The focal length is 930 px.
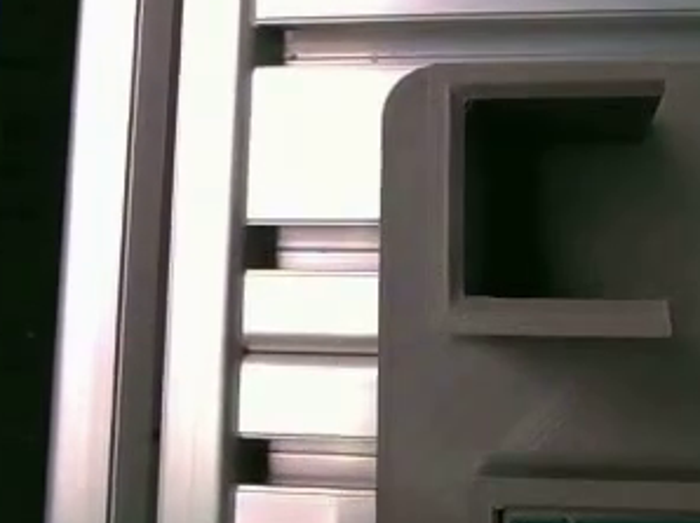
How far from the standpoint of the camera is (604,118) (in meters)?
0.144

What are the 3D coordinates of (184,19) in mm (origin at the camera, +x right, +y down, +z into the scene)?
(-33, -49, 186)

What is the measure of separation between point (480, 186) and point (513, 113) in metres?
0.012

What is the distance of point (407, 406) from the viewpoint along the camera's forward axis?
168 mm

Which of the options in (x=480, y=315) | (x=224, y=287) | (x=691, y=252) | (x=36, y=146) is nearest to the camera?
(x=480, y=315)

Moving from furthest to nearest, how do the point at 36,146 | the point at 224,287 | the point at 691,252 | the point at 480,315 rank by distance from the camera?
the point at 36,146 → the point at 224,287 → the point at 691,252 → the point at 480,315

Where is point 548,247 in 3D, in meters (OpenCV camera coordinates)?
(0.035, -0.003, 0.164)

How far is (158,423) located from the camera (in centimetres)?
18.8

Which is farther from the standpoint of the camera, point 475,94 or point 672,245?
point 672,245

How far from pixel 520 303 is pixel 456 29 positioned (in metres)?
0.071

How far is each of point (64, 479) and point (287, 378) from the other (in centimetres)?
4.7

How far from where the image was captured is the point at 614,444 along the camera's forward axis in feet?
0.526

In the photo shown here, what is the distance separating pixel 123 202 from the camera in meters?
0.187

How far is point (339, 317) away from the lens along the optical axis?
0.586ft

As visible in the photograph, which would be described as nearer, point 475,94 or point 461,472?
point 475,94

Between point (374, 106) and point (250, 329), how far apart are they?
0.049 meters

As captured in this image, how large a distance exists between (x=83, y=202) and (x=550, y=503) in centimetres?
10.5

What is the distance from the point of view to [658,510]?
148 millimetres

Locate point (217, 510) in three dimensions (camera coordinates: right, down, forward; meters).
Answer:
(-0.024, 0.046, 0.183)

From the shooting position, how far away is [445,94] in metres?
0.131

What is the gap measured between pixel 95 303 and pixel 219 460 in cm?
3.9

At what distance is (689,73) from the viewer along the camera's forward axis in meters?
0.159

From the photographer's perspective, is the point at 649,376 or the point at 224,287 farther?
the point at 224,287
